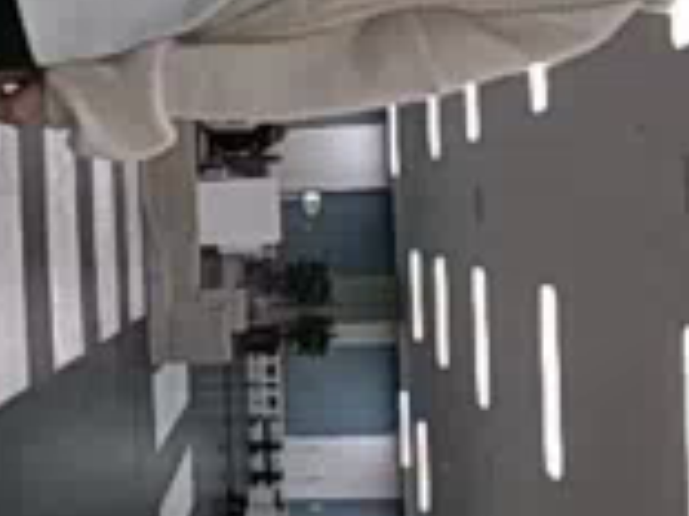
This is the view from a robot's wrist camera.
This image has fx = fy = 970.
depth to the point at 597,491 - 5.72 m.
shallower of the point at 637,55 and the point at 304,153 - The point at 637,55.
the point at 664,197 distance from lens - 4.59 m.
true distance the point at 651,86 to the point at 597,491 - 2.33 m.
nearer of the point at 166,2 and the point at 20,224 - The point at 166,2.
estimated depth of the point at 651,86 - 4.68 m.
